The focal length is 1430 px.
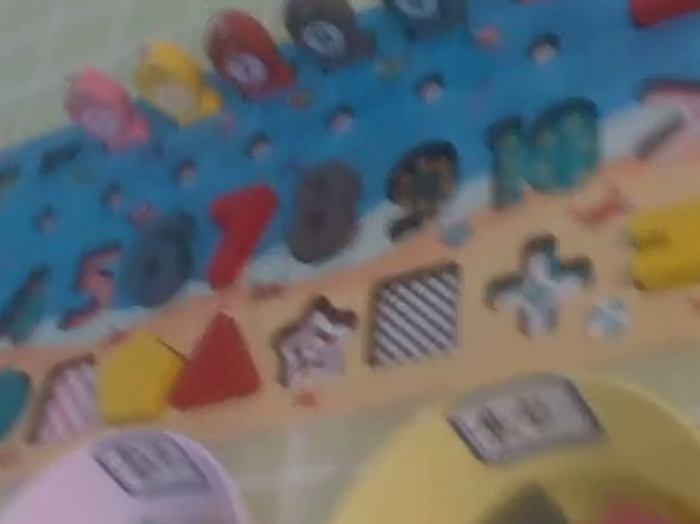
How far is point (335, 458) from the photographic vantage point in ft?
1.531

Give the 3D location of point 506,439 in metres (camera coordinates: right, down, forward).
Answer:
(0.043, 0.049, 0.394)

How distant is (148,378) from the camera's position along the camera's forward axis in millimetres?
530

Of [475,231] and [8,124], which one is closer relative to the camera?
[475,231]

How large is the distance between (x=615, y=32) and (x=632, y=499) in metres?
0.178

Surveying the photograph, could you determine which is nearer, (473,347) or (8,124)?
(473,347)

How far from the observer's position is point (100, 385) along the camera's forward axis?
1.780 ft

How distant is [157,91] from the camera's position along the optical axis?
1.981 ft

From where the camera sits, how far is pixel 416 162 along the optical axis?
1.687 ft

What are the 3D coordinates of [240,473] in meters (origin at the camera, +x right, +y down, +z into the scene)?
(-0.037, 0.072, 0.487)

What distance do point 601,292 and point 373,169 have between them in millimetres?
117

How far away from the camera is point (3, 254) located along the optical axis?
64.1 cm

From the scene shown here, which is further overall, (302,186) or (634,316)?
(302,186)

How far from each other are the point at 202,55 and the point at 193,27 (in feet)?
0.077

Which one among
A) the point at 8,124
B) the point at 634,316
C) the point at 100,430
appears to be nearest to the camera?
the point at 634,316

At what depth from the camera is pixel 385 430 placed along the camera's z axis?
462mm

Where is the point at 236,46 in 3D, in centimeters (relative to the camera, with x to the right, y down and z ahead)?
(-4.6, -8.7, 57.8)

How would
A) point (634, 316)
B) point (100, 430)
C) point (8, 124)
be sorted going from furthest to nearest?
point (8, 124)
point (100, 430)
point (634, 316)

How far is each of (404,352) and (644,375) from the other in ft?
0.281

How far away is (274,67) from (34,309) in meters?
0.145

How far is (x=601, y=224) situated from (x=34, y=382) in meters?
0.248

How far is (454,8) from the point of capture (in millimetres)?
538

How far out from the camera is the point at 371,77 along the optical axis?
55.4cm
